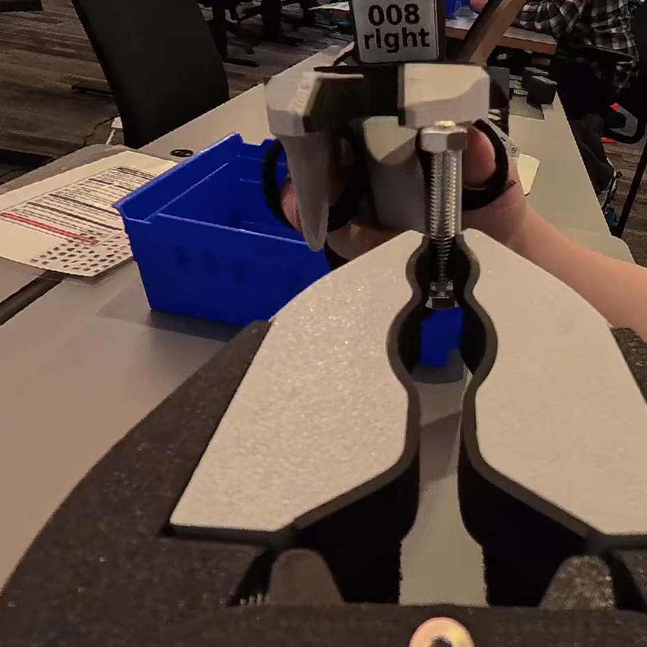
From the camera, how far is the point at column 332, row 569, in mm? about 75 mm
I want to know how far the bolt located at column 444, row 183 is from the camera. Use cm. about 11.8 cm
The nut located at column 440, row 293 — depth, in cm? about 12.3 cm
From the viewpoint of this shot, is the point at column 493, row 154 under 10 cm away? no
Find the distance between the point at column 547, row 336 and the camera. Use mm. about 88 mm
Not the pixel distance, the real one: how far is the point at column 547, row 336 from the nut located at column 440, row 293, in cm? about 3.8 cm
